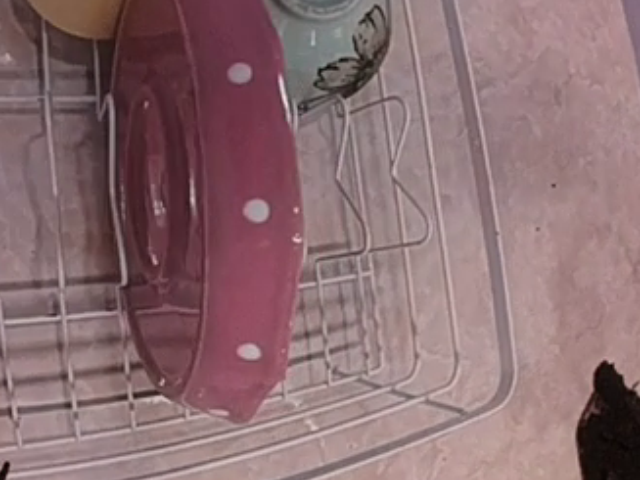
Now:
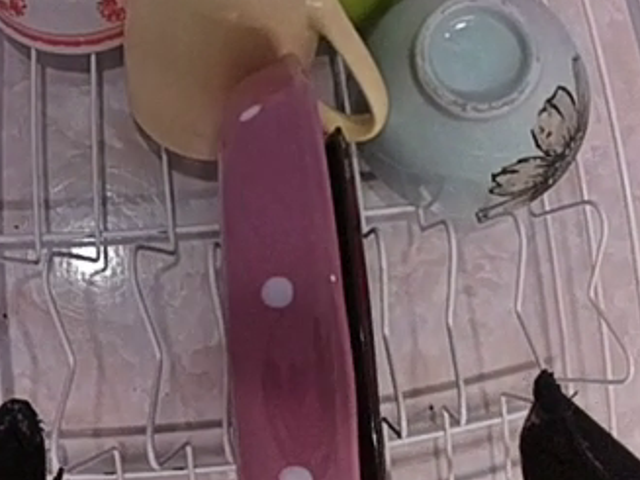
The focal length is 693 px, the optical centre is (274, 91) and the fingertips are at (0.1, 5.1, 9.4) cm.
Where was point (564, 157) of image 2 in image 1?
[372, 65]
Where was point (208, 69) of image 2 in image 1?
out of view
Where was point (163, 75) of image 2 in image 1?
out of view
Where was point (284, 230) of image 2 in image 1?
[237, 35]
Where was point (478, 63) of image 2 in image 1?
out of view
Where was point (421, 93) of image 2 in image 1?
out of view
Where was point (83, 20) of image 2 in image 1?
out of view
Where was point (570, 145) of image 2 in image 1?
[377, 56]
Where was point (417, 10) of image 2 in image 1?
out of view
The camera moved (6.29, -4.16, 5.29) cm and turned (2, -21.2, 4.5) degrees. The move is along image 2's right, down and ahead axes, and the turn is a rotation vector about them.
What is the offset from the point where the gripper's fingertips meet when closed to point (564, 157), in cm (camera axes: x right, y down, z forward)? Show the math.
Match in image 1: (372, 65)
Lens distortion: too large to triangulate
Depth ≈ 29.2 cm
Right of the camera ≈ 13.1 cm
Down from the camera ≈ 3.0 cm
Offset = (right, down, depth) - fingertips = (13.1, 3.0, 29.2) - (0.1, 5.1, 9.4) = (13.0, -2.1, 19.8) cm
Between the fingers? no
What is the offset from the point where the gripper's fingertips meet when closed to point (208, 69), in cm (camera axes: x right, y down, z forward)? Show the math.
Match in image 1: out of view, so can't triangulate
Depth ≈ 24.4 cm
Right of the camera = (x - centre x) × depth / focal length = (208 - 274) × 24.4 / 693 = -2.3 cm
Down from the camera = (y - centre y) × depth / focal length = (69 - 91) × 24.4 / 693 = -0.8 cm
Offset = (right, down, depth) - fingertips = (-2.3, -0.8, 24.4) - (0.1, 5.1, 9.4) = (-2.4, -5.9, 15.0) cm
Between the fingers? no
